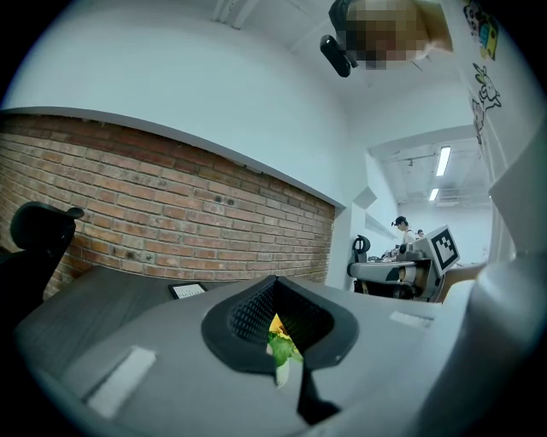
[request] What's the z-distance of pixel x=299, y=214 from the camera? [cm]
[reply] About 98.3 centimetres.
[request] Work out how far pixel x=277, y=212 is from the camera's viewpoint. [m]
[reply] About 0.862 metres.
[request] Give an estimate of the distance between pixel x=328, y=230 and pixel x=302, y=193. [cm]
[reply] About 49.7 centimetres apart.
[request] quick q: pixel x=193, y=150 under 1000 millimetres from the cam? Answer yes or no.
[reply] yes
